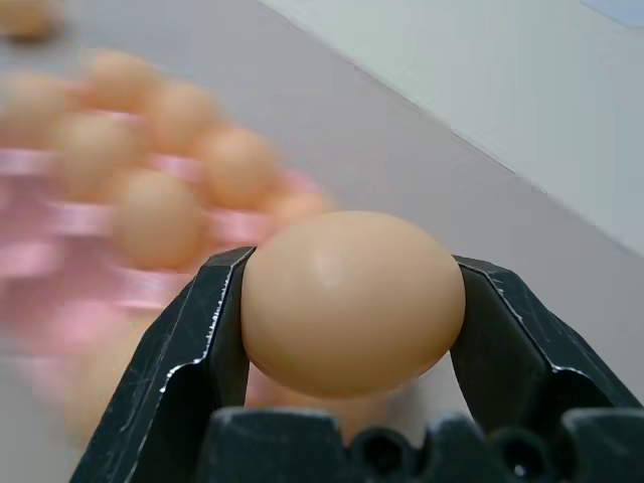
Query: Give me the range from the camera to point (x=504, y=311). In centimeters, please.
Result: 6.9 cm
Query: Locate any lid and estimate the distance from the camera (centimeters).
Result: I don't see the lid anywhere in the frame.
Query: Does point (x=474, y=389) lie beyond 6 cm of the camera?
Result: yes
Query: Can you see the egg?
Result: yes
